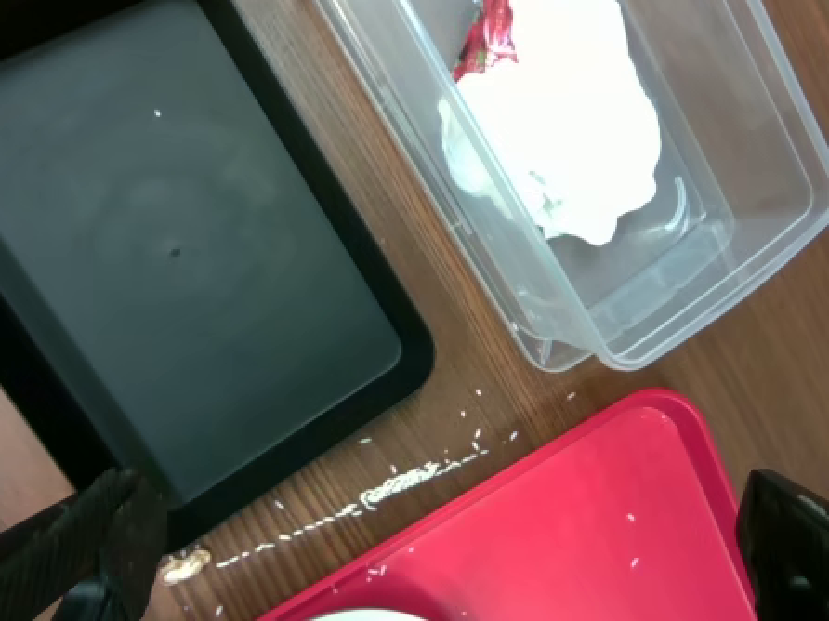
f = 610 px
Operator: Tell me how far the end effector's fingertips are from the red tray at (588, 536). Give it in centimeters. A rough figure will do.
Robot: Around 35 centimetres to the red tray at (588, 536).
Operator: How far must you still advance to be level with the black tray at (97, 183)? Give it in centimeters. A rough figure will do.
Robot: That'd be 24 centimetres.
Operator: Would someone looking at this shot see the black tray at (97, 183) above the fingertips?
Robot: Yes.
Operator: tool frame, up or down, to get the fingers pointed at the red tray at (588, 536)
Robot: It's down.
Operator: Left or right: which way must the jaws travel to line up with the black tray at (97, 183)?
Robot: The answer is left.
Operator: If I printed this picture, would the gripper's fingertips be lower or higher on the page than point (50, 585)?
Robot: The gripper's fingertips are higher in the picture.
